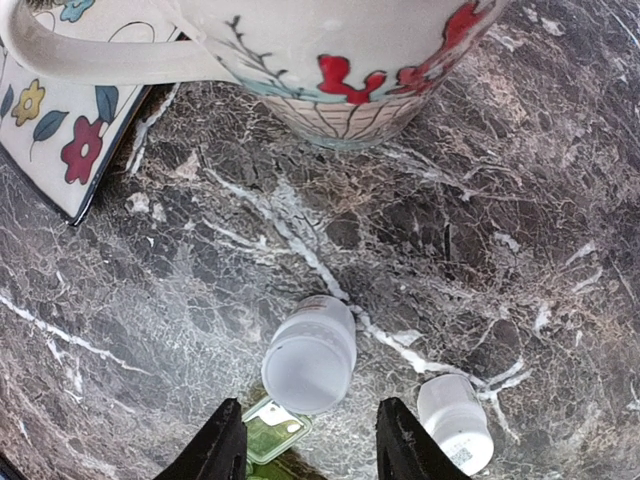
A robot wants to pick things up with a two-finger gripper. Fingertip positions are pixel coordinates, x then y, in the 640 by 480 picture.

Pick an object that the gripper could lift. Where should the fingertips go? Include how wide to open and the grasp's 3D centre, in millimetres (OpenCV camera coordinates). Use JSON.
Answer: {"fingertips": [[254, 324], [378, 361]], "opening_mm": 52, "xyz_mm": [2, 41, 133]}

